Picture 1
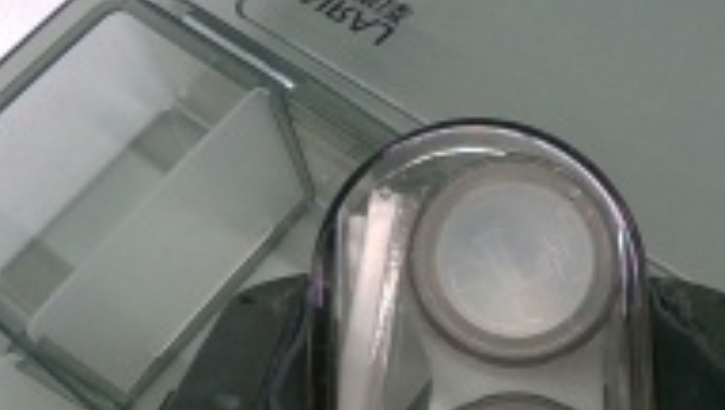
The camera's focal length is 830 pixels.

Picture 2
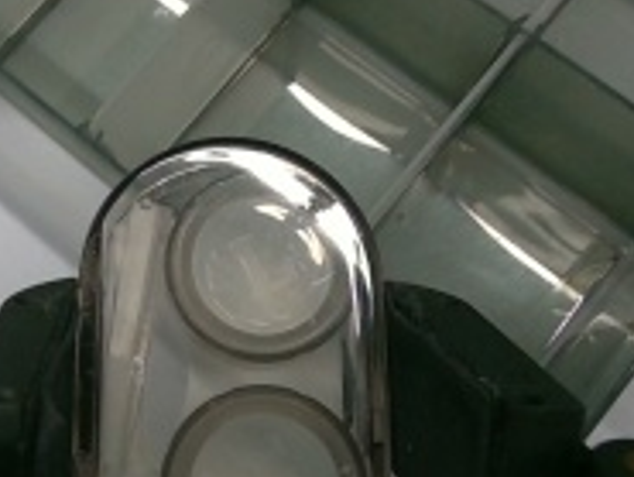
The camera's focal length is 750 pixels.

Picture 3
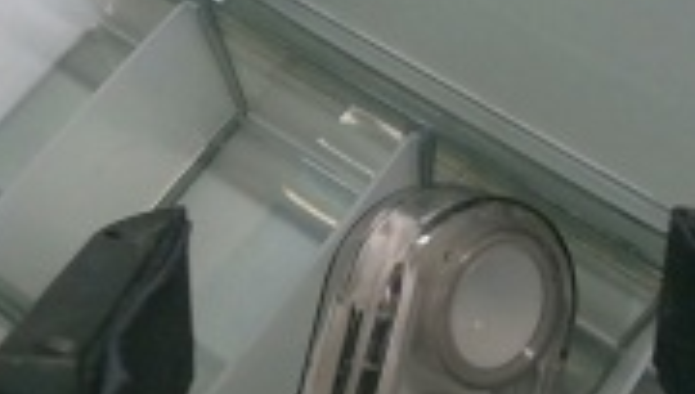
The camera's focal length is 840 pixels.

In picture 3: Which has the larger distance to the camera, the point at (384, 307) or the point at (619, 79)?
The more distant is the point at (619, 79).
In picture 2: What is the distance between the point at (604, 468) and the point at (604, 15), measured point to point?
~14.6cm
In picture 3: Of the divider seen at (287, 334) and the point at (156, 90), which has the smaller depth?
Going with the divider seen at (287, 334).
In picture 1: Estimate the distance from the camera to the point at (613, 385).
It's roughly 8.6cm from the lens.
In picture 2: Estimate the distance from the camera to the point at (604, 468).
That's 7.0cm.
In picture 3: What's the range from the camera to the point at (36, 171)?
The camera is 14.3cm from the point at (36, 171).
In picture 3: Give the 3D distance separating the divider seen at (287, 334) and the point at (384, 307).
About 1.7cm.
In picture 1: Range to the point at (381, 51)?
Approximately 20.2cm.
